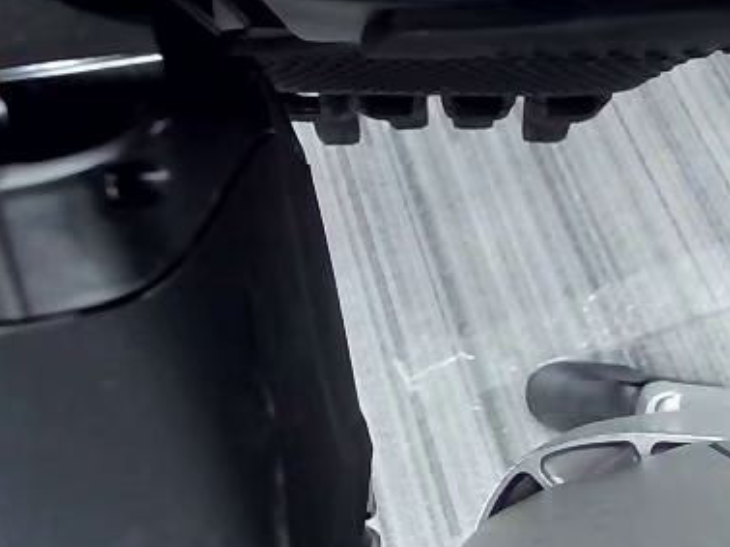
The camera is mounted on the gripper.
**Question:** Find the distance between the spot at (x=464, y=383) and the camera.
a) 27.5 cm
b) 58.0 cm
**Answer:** b) 58.0 cm

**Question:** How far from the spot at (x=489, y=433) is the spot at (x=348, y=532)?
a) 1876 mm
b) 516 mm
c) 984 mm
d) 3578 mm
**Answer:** b) 516 mm

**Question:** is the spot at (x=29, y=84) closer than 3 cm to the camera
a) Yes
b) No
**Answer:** b) No

